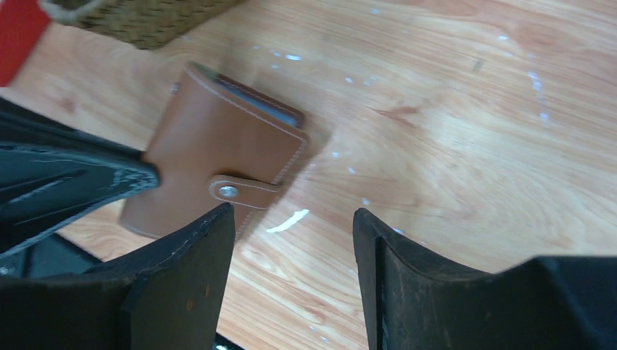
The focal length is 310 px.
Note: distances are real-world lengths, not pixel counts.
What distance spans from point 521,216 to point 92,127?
0.310 meters

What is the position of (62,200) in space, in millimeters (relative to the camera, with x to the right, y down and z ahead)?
(-118, 13, 150)

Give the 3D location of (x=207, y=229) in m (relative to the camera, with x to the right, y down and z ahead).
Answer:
(-0.035, 0.020, 0.111)

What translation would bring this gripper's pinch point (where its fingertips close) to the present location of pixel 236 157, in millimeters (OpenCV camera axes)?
(-31, -27, 21)

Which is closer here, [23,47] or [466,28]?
[466,28]

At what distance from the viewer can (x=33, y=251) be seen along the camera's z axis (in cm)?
29.1

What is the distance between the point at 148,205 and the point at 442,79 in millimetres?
183

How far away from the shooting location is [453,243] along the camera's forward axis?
18.3 cm

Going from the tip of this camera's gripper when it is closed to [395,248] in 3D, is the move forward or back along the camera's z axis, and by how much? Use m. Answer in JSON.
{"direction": "back", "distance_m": 0.059}

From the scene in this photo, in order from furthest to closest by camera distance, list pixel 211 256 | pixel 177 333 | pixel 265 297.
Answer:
pixel 265 297
pixel 211 256
pixel 177 333

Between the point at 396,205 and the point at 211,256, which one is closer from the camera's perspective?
the point at 211,256

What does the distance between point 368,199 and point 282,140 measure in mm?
66

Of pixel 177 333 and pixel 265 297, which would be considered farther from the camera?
pixel 265 297

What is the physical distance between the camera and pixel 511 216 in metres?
0.172

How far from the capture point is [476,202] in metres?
0.176

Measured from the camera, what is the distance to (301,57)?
0.194 meters

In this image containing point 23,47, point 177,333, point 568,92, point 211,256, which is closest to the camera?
point 177,333

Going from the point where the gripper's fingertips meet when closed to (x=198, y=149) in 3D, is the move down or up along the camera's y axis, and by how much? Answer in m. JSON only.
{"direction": "up", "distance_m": 0.030}

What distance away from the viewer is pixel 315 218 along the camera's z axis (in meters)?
0.206

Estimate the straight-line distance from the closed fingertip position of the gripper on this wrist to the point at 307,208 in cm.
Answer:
5.8

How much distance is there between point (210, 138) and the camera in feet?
0.531

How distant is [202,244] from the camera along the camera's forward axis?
10.5 cm

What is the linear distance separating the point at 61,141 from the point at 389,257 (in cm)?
14.7

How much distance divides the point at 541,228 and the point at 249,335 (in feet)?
0.676

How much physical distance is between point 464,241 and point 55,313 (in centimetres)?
18.8

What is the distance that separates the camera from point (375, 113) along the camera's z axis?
0.186 metres

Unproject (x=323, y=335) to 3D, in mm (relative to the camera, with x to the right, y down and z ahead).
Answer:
(13, 112, 216)
